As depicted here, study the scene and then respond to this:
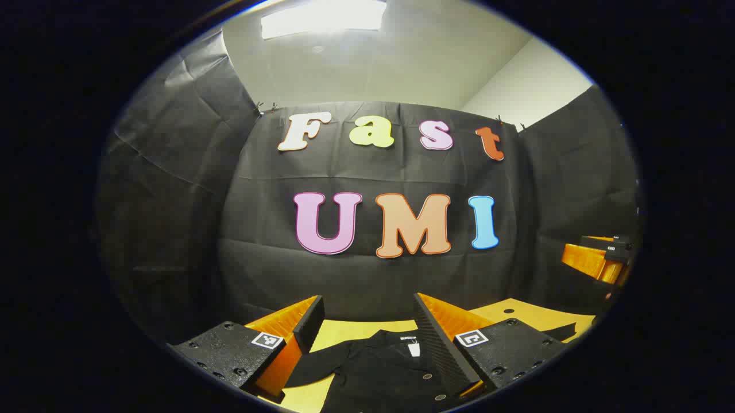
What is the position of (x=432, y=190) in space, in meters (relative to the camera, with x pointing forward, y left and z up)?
(0.762, -0.289, 0.091)

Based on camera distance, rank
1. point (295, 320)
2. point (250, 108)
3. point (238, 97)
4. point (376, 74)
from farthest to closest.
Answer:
point (376, 74), point (250, 108), point (238, 97), point (295, 320)

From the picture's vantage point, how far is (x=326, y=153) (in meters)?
0.829

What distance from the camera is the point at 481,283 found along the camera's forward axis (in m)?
0.648

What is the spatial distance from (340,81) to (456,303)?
2.523 meters

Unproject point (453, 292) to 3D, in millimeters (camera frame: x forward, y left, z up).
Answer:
(655, -381, -416)

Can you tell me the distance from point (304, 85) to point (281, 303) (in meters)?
2.455

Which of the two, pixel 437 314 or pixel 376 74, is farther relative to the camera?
pixel 376 74

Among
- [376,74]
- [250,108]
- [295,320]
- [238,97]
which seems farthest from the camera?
[376,74]

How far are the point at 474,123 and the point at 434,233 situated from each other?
84.5 centimetres

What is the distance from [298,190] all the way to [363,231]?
36.3cm

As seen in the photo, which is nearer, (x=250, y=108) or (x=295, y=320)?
(x=295, y=320)

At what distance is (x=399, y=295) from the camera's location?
2.188ft

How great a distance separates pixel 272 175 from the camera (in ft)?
2.646

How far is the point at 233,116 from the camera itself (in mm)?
637

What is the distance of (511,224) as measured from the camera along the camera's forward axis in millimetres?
711

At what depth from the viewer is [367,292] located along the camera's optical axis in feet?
2.199

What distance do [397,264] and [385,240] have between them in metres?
0.124

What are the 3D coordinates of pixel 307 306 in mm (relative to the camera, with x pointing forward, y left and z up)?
(116, 46, -86)

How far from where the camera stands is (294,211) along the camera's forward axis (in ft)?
2.492

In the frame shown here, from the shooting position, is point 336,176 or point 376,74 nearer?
point 336,176

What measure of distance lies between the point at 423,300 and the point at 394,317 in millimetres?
692

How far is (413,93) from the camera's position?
5.859 ft
